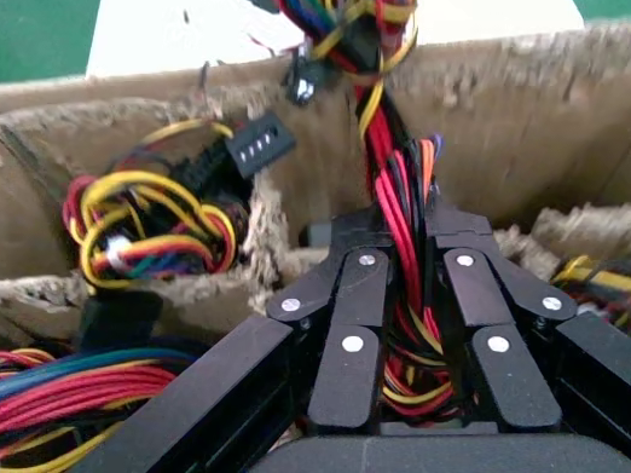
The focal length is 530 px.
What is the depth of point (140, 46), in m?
0.62
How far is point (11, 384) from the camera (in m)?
0.13
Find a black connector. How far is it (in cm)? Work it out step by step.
Pixel: (261, 143)
Opposite edges: (234, 160), (284, 126)
Size in the image = √((284 - 234)² + (160 - 126)²) = 60 px
Real size ≈ 2.2 cm
Distance = focal length · real size / size in the image = 530 · 2.2 / 60 = 19.4 cm
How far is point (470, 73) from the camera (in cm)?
21.0
